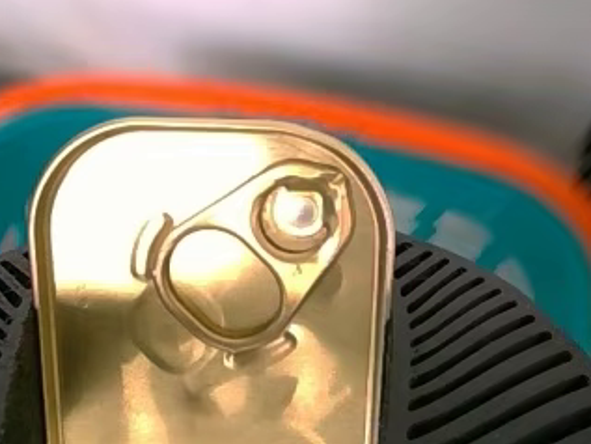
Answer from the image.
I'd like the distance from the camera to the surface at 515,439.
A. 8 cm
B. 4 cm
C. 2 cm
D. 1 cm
A
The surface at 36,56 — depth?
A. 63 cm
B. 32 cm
A
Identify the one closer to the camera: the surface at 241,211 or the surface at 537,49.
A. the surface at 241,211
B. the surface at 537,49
A
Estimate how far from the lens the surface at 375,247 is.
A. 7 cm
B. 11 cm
B
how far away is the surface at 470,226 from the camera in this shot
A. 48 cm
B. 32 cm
B
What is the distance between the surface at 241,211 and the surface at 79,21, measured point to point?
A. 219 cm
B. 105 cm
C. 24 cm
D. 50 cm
D
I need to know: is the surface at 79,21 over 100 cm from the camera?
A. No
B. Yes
A
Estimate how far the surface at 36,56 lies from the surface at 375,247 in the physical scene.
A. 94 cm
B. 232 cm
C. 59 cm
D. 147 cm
C
